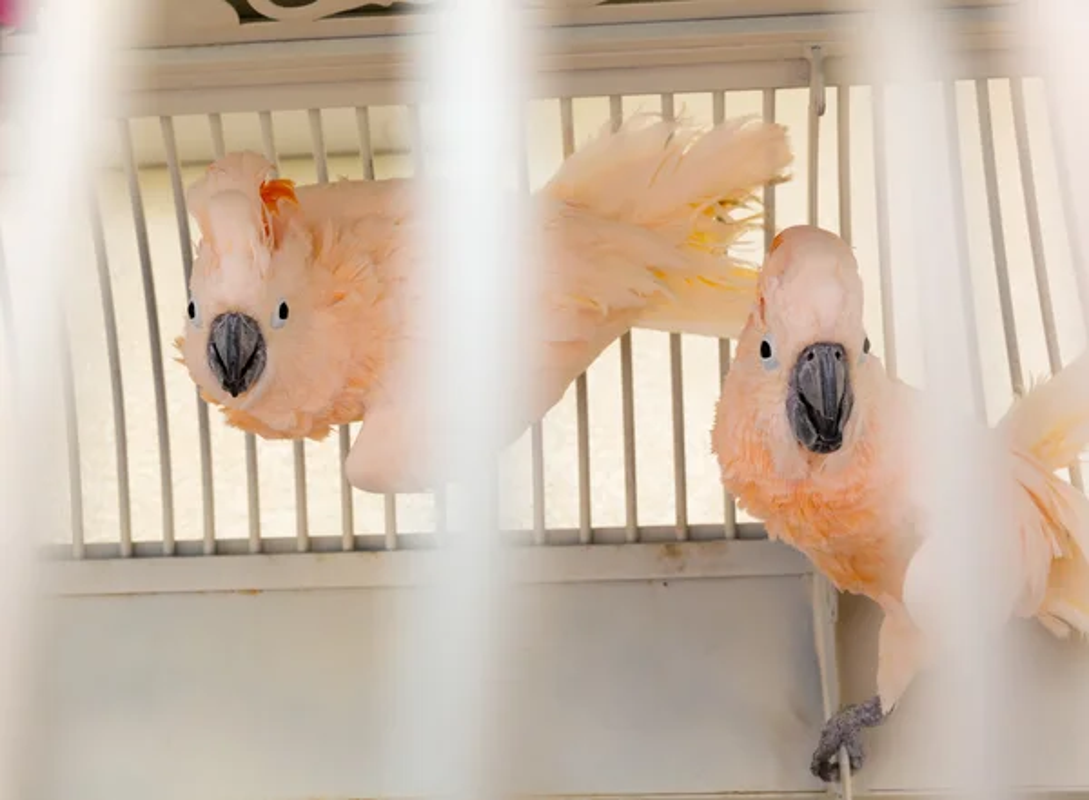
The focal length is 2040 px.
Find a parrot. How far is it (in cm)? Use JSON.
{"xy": [365, 283], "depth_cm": 112.6}
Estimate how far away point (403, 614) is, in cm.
124.0
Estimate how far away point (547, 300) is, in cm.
112.1
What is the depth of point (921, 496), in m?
1.080
